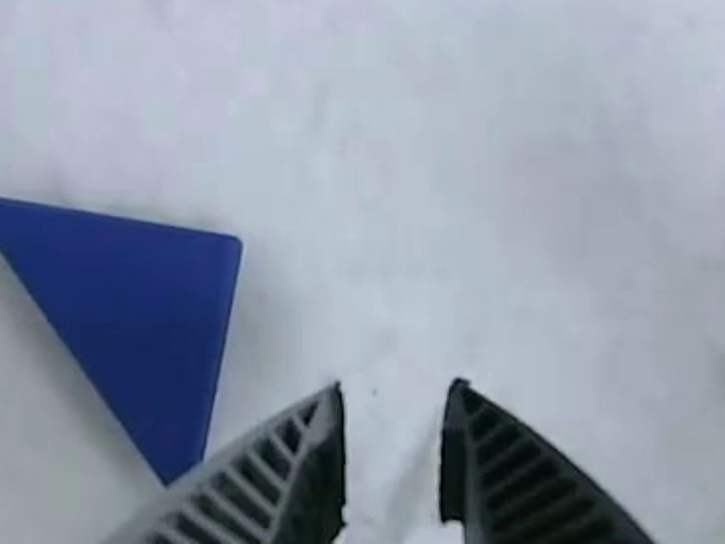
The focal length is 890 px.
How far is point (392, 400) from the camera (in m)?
0.155
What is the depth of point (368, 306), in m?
0.156
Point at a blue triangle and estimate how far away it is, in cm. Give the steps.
Position in the image: (132, 298)
Edge pixels: (64, 343), (219, 235)
Size in the image = √((219 − 64)² + (343 − 235)²) = 189 px
True size ≈ 3.0 cm
Depth = focal length × true size ÷ size in the image = 890 × 3.0 ÷ 189 = 14.1 cm
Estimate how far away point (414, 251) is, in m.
0.157
